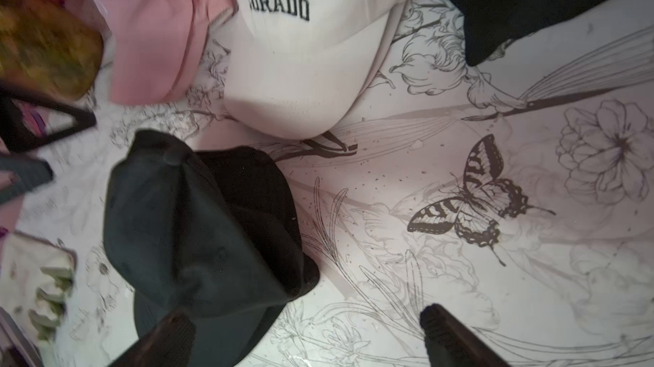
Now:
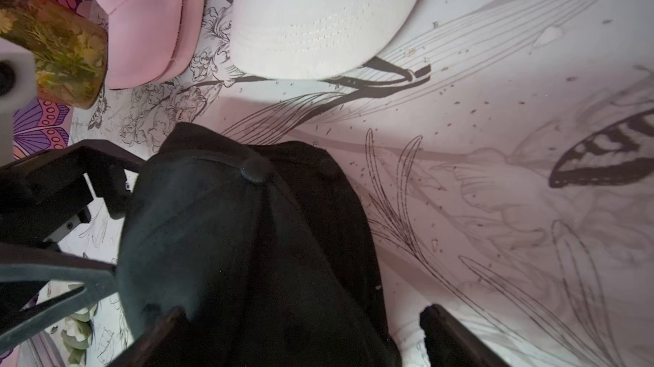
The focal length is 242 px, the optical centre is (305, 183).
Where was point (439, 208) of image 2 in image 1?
[352, 236]
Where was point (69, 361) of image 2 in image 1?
[38, 337]
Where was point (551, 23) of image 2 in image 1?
[419, 138]
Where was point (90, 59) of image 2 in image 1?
[83, 60]
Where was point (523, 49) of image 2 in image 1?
[405, 149]
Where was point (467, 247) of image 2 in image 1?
[364, 260]
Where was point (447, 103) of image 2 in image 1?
[363, 171]
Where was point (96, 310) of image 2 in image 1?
[71, 292]
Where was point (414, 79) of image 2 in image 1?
[347, 151]
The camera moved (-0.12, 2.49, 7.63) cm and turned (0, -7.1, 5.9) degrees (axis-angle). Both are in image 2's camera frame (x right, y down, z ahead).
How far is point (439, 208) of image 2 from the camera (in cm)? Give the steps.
In image 1: (352, 236)
Lens distortion: small
Corrected for the turn = (352, 236) rotated by (0, 7.1, -5.9) degrees = (389, 231)
Shift in x = 389 - 439 = -50 px
Pixels from centre = 389 - 305 = 84 px
Depth = (focal length · move right - pixels from centre · move ahead) / shift = (242 · (-0.12) - 84 · 7.63) / (-50) = (-29.04 - 640.92) / (-50) = -669.96 / (-50) = 13.4 cm
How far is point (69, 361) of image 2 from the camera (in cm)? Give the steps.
In image 1: (38, 337)
Lens distortion: small, but non-square pixels can throw off triangulation
Depth by eye ≈ 35.0 cm
